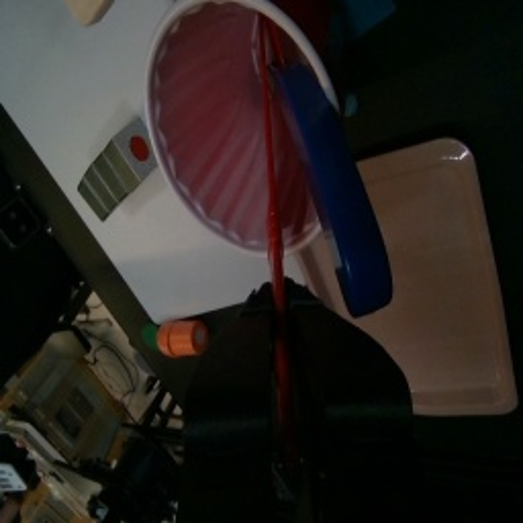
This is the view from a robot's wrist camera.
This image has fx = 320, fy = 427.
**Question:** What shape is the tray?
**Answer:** It is a rectangle with rounded corners.

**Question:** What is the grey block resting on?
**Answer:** The white surface

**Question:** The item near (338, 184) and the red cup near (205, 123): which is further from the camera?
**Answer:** the red cup

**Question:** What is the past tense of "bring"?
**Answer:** Brought

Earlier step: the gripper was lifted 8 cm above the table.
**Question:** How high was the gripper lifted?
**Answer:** 8 cm

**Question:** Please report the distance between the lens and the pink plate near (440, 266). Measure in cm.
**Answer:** 25.6 centimeters

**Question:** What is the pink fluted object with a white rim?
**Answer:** It is a cup-like container.

